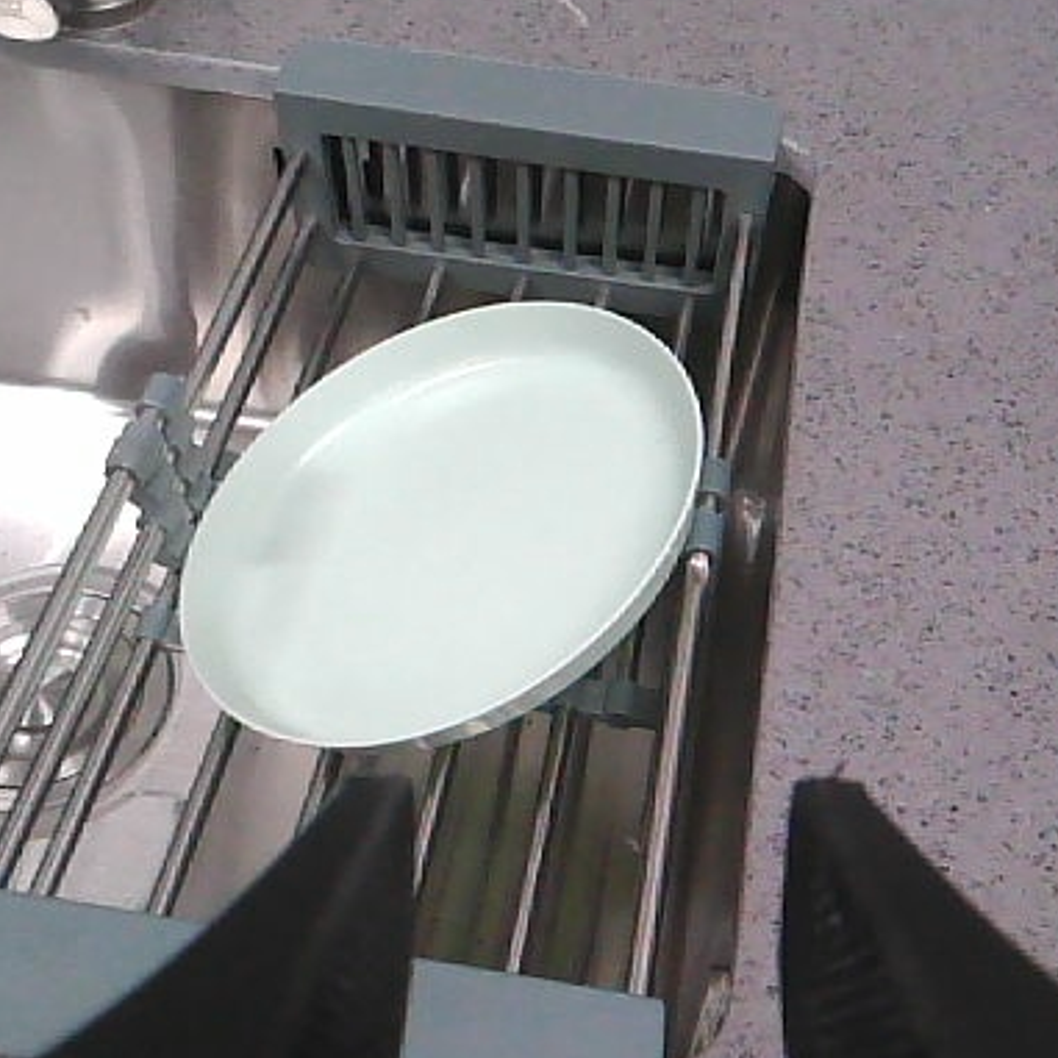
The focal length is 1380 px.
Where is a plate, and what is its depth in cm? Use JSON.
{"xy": [448, 526], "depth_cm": 46.2}
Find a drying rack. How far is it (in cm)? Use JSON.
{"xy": [515, 162], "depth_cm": 53.2}
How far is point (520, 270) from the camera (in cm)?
57.3
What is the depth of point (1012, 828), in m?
0.350
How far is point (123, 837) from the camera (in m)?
0.534
